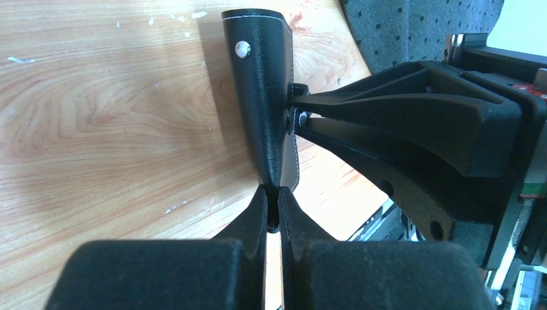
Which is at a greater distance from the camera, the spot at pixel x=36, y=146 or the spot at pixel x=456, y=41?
The spot at pixel x=456, y=41.

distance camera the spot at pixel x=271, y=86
0.128 m.

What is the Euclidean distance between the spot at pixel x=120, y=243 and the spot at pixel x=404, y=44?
0.285 m.

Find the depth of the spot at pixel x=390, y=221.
0.354 m.

